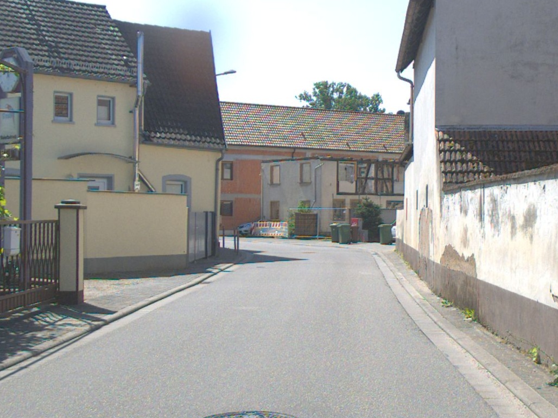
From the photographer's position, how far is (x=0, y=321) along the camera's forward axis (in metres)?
13.4

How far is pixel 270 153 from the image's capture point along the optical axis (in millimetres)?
71802

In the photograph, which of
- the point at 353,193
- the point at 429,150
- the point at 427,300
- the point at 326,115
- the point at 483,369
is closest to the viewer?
the point at 483,369

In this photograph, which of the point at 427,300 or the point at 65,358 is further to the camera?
the point at 427,300

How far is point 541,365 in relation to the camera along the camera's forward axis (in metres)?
8.68

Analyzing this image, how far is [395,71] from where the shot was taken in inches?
990

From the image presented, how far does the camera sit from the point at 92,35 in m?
32.7

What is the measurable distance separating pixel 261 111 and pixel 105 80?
4503 centimetres

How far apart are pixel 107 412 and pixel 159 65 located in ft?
93.5

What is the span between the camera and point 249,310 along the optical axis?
1472 centimetres

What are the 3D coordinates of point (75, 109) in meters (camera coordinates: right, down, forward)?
(-6.80, -3.18, 30.19)

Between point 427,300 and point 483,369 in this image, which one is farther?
point 427,300

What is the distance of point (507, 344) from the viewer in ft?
33.9

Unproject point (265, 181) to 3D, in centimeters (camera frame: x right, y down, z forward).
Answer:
(-104, -197, 6659)

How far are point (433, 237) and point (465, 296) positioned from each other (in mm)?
3915

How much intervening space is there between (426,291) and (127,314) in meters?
6.07

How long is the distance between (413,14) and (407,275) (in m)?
7.07

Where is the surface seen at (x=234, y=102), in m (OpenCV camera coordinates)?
(-3.74, -8.57, 74.67)

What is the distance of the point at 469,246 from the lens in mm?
13314

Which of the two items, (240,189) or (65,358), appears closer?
(65,358)

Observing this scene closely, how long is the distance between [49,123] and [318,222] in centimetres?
2945

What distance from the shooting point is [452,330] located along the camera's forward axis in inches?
470

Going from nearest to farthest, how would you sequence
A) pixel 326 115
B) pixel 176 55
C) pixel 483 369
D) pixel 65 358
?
pixel 483 369
pixel 65 358
pixel 176 55
pixel 326 115
